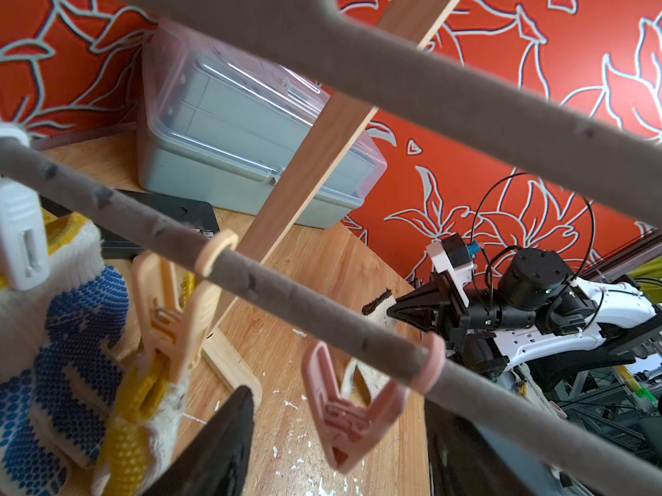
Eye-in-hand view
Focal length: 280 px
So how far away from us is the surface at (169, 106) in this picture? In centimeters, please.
33.7 centimeters.
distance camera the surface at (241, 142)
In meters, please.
0.394 meters.
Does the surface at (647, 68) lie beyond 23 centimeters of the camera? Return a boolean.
True
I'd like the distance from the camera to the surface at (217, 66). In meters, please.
0.331 meters.
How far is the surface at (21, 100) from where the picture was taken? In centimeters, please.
32.7 centimeters.
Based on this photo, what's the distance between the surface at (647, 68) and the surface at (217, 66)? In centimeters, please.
79.1 centimeters.
